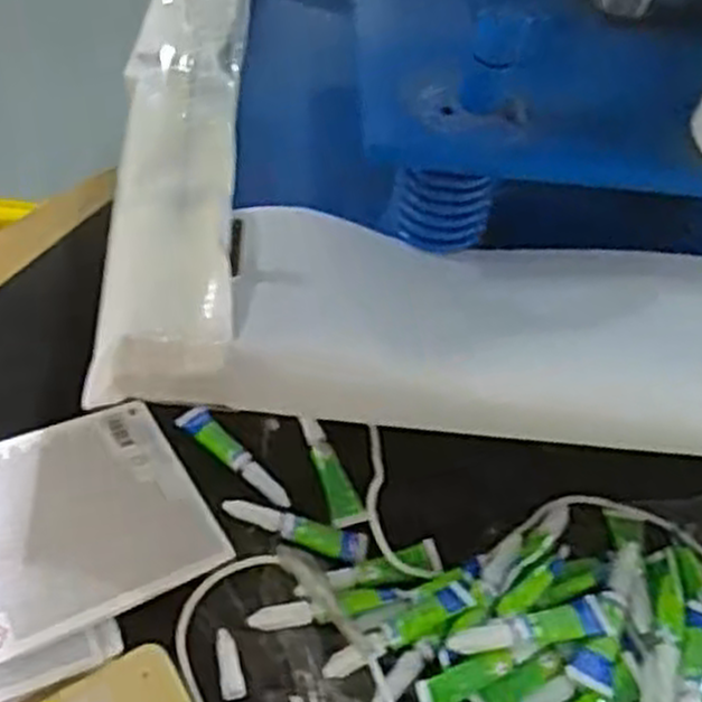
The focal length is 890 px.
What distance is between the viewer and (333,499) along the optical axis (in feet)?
1.742

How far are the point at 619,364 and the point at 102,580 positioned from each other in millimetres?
274

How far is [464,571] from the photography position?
50.7 centimetres

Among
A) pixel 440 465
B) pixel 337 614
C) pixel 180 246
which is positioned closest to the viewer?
pixel 180 246

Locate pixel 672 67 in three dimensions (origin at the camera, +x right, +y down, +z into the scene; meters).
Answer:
(0.154, -0.141, 0.448)

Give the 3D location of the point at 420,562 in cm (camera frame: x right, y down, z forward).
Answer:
(3.3, 10.9, 51.6)

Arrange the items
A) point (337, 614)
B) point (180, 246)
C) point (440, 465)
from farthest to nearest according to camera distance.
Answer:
point (440, 465), point (337, 614), point (180, 246)

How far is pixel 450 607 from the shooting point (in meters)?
0.495

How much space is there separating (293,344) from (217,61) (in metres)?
0.197

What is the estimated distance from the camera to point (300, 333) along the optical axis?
1.338ft

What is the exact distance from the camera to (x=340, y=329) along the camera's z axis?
41.2 cm

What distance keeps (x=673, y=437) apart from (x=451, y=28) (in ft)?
0.694

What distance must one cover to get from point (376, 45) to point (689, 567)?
1.051 ft

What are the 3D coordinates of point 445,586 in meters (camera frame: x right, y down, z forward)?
(0.044, 0.117, 0.502)

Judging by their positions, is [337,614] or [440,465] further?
[440,465]

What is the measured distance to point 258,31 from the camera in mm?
587

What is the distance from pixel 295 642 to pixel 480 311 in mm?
196

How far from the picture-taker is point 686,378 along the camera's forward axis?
42.3 centimetres

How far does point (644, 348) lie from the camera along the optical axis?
1.399 ft

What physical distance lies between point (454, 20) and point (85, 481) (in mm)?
318

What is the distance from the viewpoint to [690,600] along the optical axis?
1.683 ft

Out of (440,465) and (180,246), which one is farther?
(440,465)
